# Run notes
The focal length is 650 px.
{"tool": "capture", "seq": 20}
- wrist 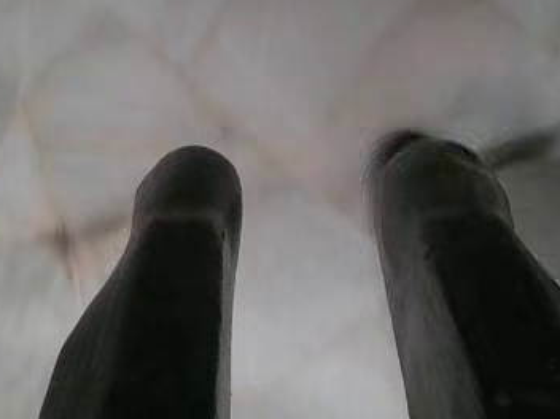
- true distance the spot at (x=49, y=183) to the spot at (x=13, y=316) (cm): 14.4
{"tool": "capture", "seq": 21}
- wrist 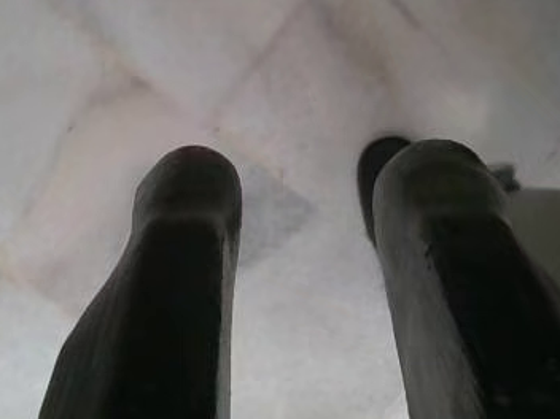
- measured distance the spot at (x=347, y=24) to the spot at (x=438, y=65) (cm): 9.0
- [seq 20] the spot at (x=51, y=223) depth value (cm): 64.5
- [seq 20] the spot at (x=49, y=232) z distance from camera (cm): 64.7
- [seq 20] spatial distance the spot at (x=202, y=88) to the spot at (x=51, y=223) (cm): 20.5
